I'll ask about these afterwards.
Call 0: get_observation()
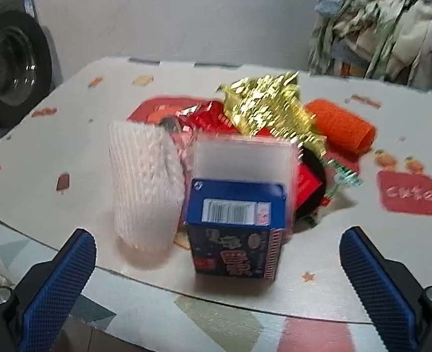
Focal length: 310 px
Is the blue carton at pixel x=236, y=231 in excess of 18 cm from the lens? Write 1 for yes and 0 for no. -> 1
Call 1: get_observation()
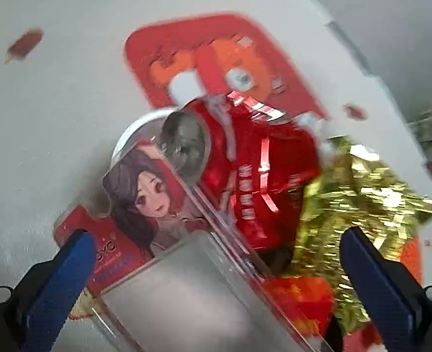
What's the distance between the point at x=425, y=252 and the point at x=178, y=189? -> ~35.5 cm.
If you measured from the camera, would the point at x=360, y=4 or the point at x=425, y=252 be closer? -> The point at x=425, y=252.
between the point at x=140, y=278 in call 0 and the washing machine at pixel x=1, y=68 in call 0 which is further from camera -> The washing machine at pixel x=1, y=68 in call 0.
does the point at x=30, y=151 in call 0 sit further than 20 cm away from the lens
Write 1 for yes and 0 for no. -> 1
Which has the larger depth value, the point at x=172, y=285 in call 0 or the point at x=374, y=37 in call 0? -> The point at x=374, y=37 in call 0.
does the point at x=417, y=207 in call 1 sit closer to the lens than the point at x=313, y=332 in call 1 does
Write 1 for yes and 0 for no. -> 0
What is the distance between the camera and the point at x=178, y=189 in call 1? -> ~13.0 cm.
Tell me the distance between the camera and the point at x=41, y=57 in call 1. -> ~21.1 cm.
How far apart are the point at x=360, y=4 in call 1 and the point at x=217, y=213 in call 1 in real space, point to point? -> ~105.4 cm.
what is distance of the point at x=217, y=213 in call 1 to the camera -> ~13.3 cm.
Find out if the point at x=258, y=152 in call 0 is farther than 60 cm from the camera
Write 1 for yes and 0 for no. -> 0
